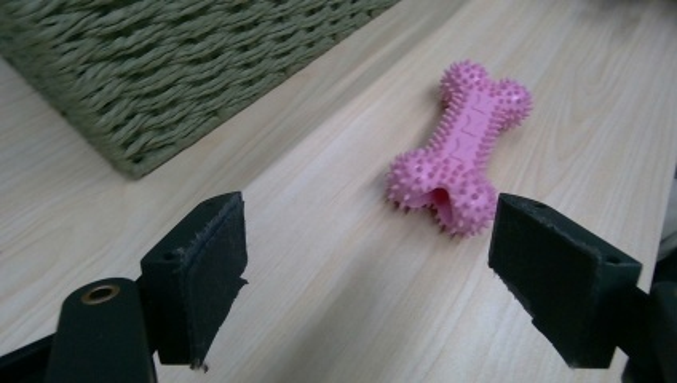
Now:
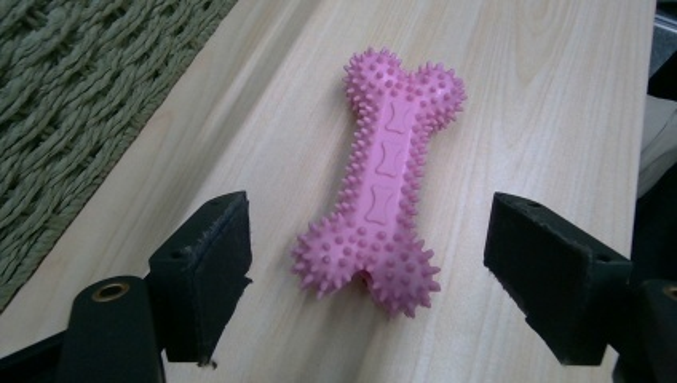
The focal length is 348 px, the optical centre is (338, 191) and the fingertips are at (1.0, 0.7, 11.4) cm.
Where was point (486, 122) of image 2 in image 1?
[542, 139]
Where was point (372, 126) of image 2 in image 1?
[462, 104]
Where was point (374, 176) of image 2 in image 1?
[459, 133]
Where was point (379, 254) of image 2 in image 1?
[457, 178]
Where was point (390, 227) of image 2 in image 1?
[468, 164]
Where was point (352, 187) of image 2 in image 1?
[442, 136]
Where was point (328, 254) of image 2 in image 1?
[421, 166]
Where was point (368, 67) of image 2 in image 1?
[464, 70]
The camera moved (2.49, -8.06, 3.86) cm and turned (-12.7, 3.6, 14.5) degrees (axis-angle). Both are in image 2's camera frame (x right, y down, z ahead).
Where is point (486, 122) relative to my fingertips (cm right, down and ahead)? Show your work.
Same point in image 1: (542, 139)
Lens distortion: small
Corrected for the turn = (542, 139) rotated by (12.7, -3.6, -14.5) degrees = (498, 10)
Shift in y = 10 - 122 = -112 px
Pixels from centre = 10 - 191 = -181 px
Depth = (focal length * move down - pixels from centre * move ahead) / shift = (348 * (-8.06) - (-181) * 3.86) / (-112) = (-2804.88 - (-698.66)) / (-112) = -2106.22 / (-112) = 18.8 cm
Right of the camera = (x - centre x) * depth / focal length = (486 - 338) * 18.8 / 348 = 8.0 cm
Down from the camera = (y - centre y) * depth / focal length = (122 - 191) * 18.8 / 348 = -3.7 cm
Offset = (right, down, depth) - fingertips = (8.0, -3.7, 18.8) - (1.0, 0.7, 11.4) = (7.0, -4.4, 7.4) cm
Between the fingers? no
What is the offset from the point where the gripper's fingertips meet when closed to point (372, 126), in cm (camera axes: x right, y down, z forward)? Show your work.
Same point in image 1: (462, 104)
Lens distortion: small
Corrected for the turn = (462, 104) rotated by (12.7, -3.6, -14.5) degrees = (411, -10)
Shift in y = -10 - 126 = -136 px
Pixels from centre = -10 - 191 = -201 px
Depth = (focal length * move down - pixels from centre * move ahead) / shift = (348 * (-8.06) - (-201) * 3.86) / (-136) = (-2804.88 - (-775.86)) / (-136) = -2029.02 / (-136) = 14.9 cm
Right of the camera = (x - centre x) * depth / focal length = (372 - 338) * 14.9 / 348 = 1.5 cm
Down from the camera = (y - centre y) * depth / focal length = (126 - 191) * 14.9 / 348 = -2.8 cm
Offset = (right, down, depth) - fingertips = (1.5, -2.8, 14.9) - (1.0, 0.7, 11.4) = (0.5, -3.5, 3.5) cm
Between the fingers? no
